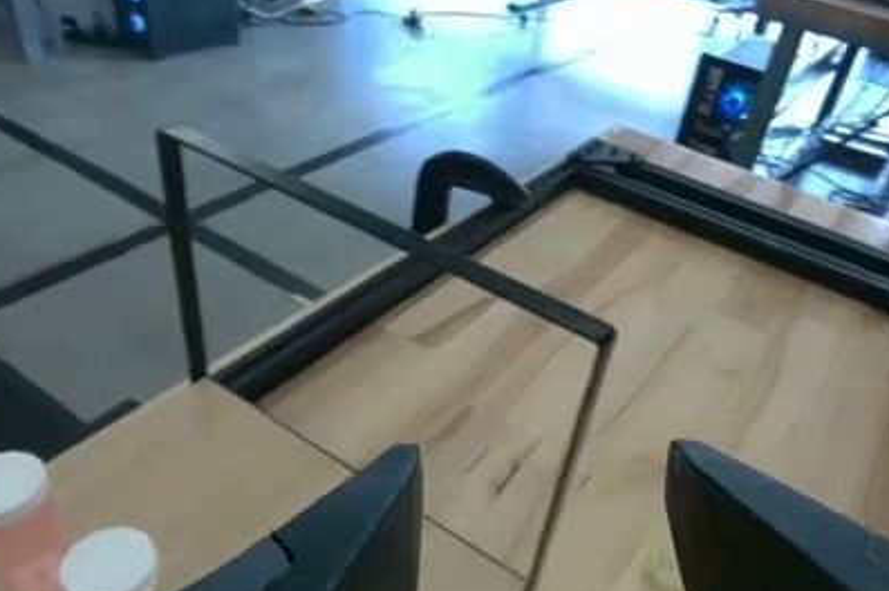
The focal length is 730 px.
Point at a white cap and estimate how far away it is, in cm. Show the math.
Location: (108, 563)
Opposite edges: (61, 568), (157, 568)
Size in pixels = 157 − 61 = 96 px
Physical size ≈ 2.8 cm
Depth = focal length × physical size ÷ size in pixels = 730 × 2.8 ÷ 96 = 21.3 cm
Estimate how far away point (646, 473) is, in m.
0.425
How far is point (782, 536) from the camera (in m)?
0.073
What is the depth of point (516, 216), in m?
0.625
